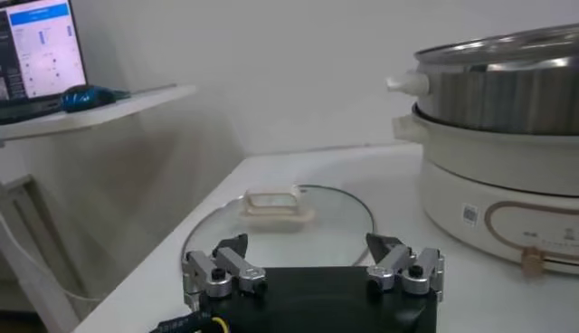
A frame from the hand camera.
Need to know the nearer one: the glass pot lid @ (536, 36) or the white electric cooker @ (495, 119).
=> The white electric cooker
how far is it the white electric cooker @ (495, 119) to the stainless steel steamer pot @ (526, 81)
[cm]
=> 4.0cm
